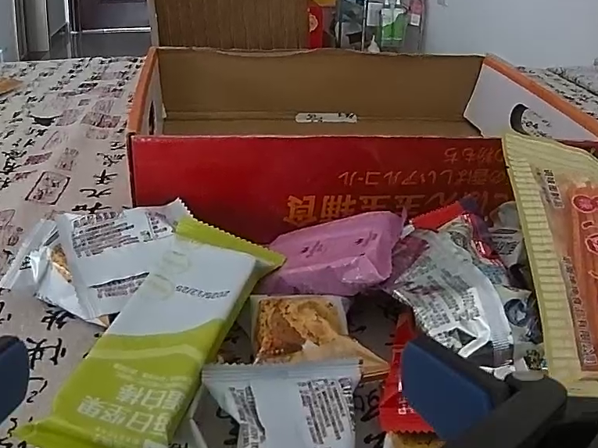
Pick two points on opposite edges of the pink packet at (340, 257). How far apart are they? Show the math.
True span ≈ 6.2 cm
Endpoints: (266, 276), (394, 245)
Span in the image = √((394 − 266)² + (276 − 245)²) = 132 px
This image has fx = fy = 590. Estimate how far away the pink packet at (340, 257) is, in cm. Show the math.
Depth = focal length × true span ÷ span in the image = 590 × 6.2 ÷ 132 = 27.7 cm
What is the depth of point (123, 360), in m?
0.207
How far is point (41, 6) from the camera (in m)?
3.827
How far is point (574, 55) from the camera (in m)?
1.181
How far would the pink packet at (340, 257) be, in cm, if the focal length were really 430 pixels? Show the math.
Depth = focal length × true span ÷ span in the image = 430 × 6.2 ÷ 132 = 20.2 cm
